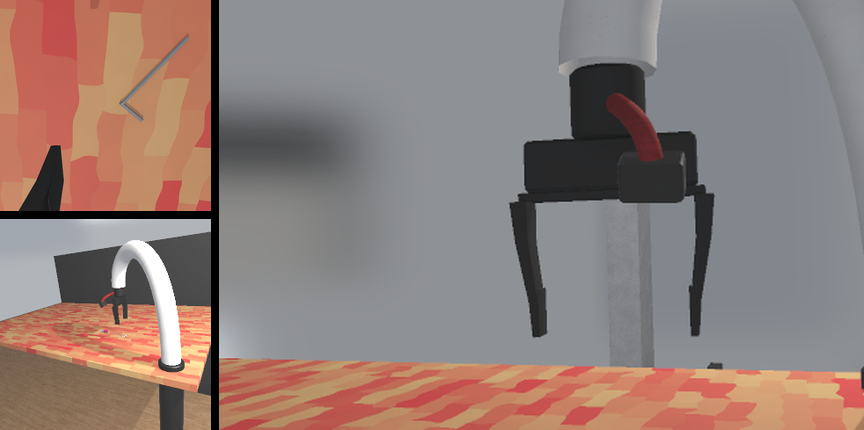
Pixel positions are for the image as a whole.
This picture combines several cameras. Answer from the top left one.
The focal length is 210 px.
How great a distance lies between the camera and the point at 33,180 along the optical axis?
0.707 ft

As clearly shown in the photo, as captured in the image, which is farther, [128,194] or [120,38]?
[128,194]

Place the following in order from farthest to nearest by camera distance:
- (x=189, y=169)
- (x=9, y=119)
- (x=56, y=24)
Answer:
1. (x=189, y=169)
2. (x=9, y=119)
3. (x=56, y=24)

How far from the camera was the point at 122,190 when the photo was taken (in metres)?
0.23

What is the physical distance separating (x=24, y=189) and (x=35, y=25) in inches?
6.61

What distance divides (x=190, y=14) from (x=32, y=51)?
0.12 m

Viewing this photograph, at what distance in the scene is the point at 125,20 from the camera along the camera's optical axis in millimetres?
156

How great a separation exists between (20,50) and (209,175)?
223mm

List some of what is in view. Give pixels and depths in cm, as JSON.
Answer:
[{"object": "hex key", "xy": [148, 77], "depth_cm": 17.3}]

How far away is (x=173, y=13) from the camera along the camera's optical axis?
0.16 m

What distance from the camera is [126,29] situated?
0.522 feet

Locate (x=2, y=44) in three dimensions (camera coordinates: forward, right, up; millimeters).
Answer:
(157, -79, 47)

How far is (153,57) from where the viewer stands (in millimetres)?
170

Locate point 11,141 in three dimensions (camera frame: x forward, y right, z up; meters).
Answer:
(0.194, -0.089, -0.034)

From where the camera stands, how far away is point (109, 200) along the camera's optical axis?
0.23 meters

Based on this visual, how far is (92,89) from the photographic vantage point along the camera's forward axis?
17.7 cm

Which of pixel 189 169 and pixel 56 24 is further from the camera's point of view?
pixel 189 169

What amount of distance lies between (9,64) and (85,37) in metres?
0.06
